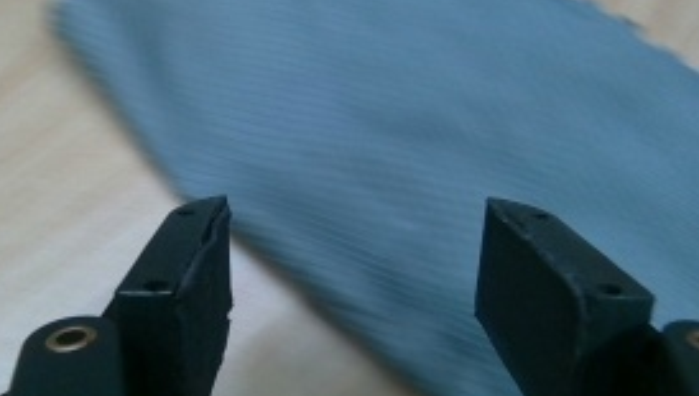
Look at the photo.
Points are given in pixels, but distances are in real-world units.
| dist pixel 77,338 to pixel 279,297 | 2.6 in |
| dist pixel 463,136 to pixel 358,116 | 1.1 in |
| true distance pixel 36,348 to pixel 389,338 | 3.1 in |
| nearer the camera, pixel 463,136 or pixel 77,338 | pixel 77,338 |
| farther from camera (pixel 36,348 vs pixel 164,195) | pixel 164,195 |
